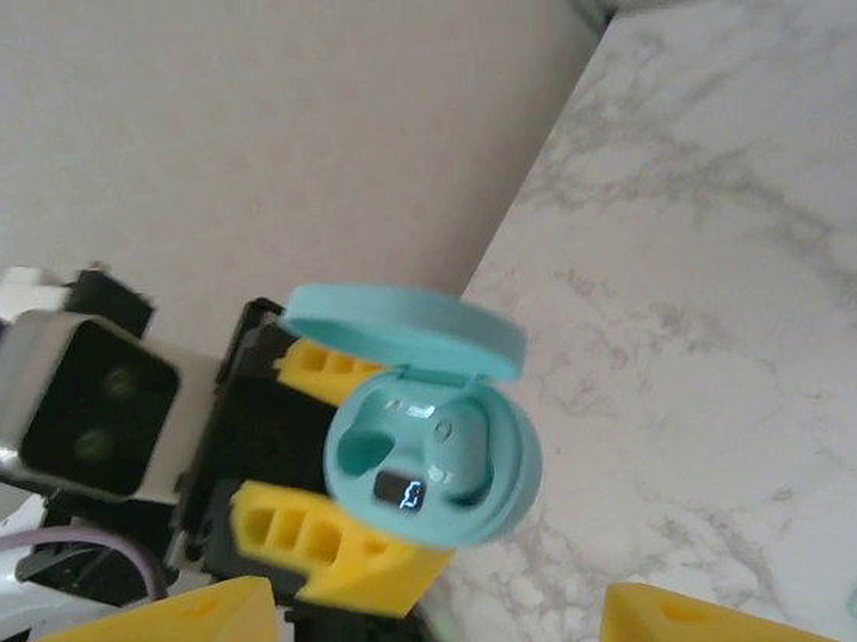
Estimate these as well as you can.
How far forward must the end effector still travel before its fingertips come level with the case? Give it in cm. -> about 5 centimeters
